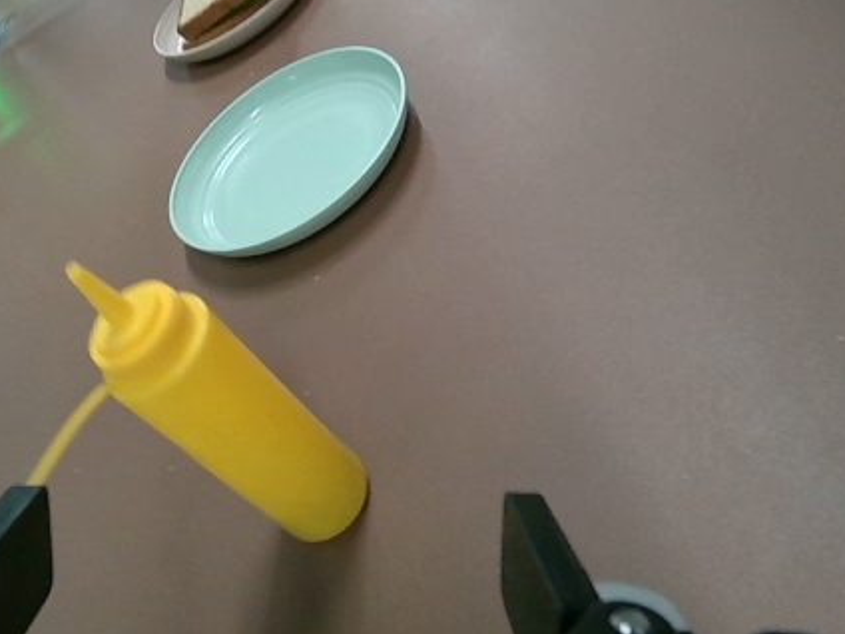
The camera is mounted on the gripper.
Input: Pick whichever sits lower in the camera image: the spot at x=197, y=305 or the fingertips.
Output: The fingertips.
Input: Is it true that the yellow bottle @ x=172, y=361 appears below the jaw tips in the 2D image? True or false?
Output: False.
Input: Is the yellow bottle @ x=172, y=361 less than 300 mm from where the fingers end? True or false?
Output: True.
